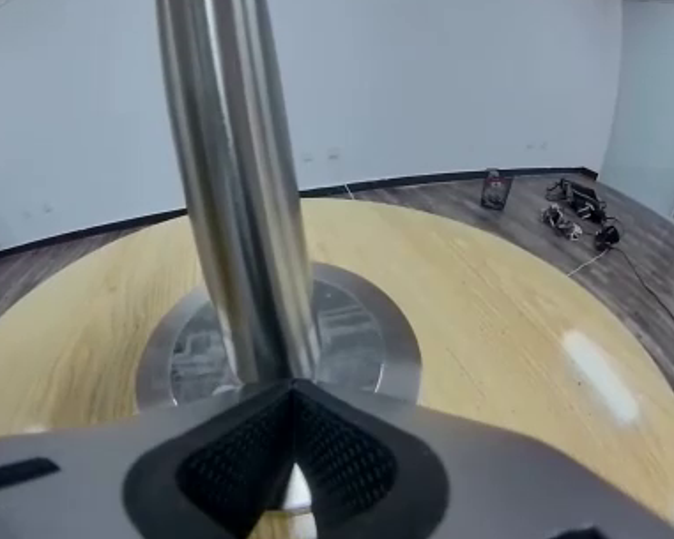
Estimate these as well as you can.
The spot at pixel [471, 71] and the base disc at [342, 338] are 9 feet apart.
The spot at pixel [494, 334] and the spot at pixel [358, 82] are 7 feet apart.
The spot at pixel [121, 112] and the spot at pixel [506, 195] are 10 feet apart.
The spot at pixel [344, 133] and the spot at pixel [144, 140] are 5 feet apart.
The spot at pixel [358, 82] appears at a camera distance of 6 feet.
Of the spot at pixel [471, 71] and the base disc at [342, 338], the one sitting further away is the spot at pixel [471, 71].
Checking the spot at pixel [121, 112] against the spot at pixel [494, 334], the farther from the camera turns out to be the spot at pixel [121, 112].
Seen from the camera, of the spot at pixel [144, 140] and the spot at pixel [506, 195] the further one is the spot at pixel [506, 195].
